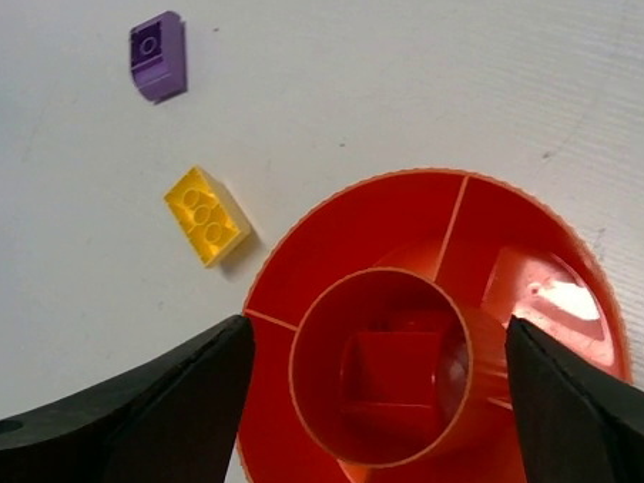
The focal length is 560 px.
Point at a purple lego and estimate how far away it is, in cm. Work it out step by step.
Position in the image: (160, 39)
Edges: (156, 18), (159, 102)
Apparent span = √((159 - 156)² + (102 - 18)²) = 84 px
Real span ≈ 5.9 cm
Depth = focal length · real span / apparent span = 560 · 5.9 / 84 = 39.3 cm
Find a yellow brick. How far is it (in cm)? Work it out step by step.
Position in the image: (213, 221)
Edges: (183, 230), (231, 197)
Apparent span = √((231 - 183)² + (230 - 197)²) = 58 px
Real span ≈ 3.6 cm
Depth = focal length · real span / apparent span = 560 · 3.6 / 58 = 34.8 cm
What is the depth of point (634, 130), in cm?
27.9
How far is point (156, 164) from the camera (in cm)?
39.7
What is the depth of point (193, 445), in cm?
11.1
